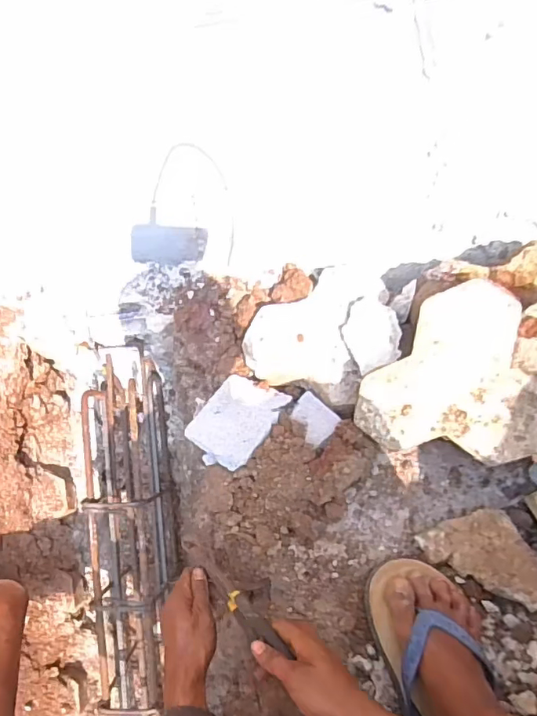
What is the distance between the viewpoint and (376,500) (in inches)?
26.87

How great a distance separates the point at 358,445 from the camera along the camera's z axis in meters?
0.68

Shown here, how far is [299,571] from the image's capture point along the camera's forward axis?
0.63 meters

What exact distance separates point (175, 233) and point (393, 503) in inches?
17.64

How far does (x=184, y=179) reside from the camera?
643mm

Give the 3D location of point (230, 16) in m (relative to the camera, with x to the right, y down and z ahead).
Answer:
(-0.041, -0.252, 0.481)

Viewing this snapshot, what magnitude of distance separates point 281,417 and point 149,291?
0.28 metres

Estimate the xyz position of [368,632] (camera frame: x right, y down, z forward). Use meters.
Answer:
(0.113, 0.329, 0.594)

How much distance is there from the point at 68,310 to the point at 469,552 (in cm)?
68.2

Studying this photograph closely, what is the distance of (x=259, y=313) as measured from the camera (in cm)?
76.9

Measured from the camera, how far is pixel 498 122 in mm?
665

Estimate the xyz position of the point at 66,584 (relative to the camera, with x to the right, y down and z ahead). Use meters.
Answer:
(-0.360, 0.402, 0.815)

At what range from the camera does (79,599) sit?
84.6 cm

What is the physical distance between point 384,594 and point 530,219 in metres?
0.53

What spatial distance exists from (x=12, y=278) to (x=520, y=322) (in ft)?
2.15

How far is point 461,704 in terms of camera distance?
1.609 ft

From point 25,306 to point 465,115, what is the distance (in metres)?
0.60

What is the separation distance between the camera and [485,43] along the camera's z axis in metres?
0.56
